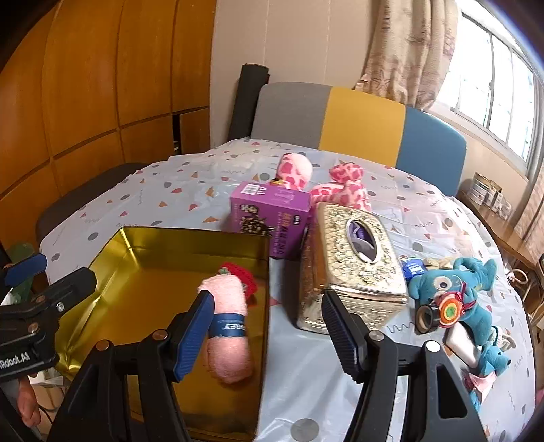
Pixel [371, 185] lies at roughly 63.5 centimeters from the camera.
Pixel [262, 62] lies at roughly 98.3 centimeters from the camera.
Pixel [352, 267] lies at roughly 20.9 centimeters from the camera.
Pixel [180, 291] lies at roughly 29.0 centimeters from the camera.
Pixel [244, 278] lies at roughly 27.1 centimeters from the camera.
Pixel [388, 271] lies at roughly 21.0 centimeters from the camera.
